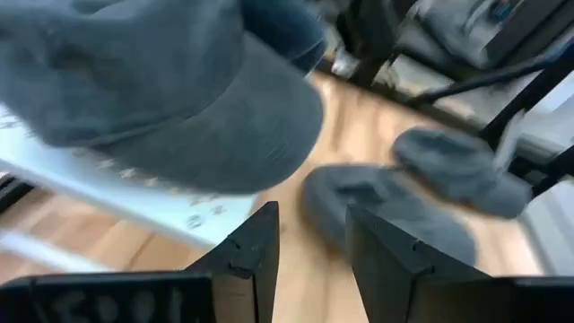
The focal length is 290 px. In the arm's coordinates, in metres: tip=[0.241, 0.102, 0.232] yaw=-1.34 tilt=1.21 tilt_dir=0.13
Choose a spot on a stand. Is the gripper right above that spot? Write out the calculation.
Stand: pixel (108, 183)
Spot straight below the gripper: below the image
Error right in the image ≈ -0.113 m
Error up in the image ≈ 0.064 m
Image right, in the arm's axes = (cos(yaw), sin(yaw)) = (cos(-1.34), sin(-1.34)) = (0.229, -0.973)
Image up, in the arm's axes = (-sin(yaw), cos(yaw)) = (0.973, 0.229)
Move = error right * image right + error up * image up = -0.113 * (0.229, -0.973) + 0.064 * (0.973, 0.229) = (0.036, 0.125) m
New position = tip + move = (0.241, 0.102) + (0.036, 0.125) = (0.277, 0.227) m
Distance to move = sqrt(0.036^2 + 0.125^2) = 0.130 m
Lined up (within 0.02 m)? 0.130 >= 0.02, so no
